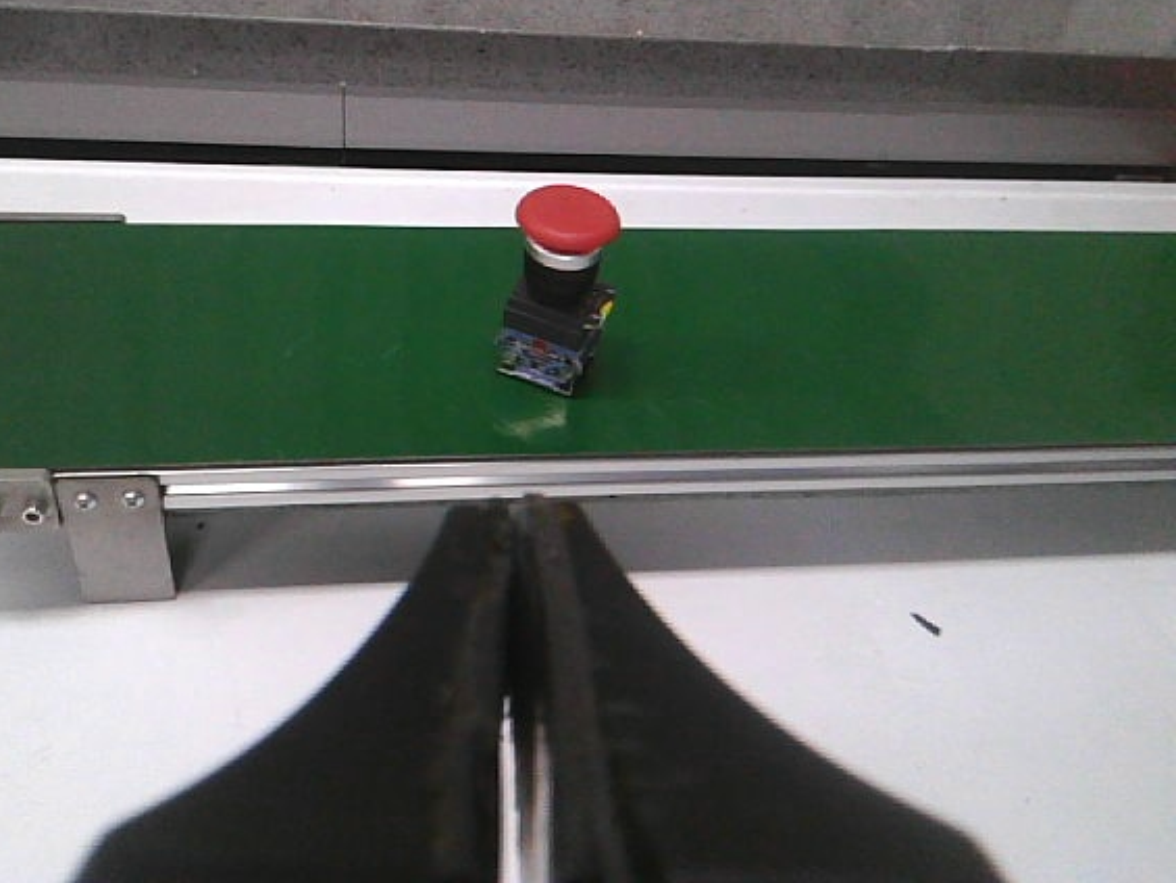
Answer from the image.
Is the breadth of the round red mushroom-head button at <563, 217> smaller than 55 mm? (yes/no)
Yes
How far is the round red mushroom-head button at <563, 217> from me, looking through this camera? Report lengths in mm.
358 mm
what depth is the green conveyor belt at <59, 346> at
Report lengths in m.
0.393 m
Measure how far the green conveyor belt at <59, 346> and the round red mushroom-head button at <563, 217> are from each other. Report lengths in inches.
7.9 in
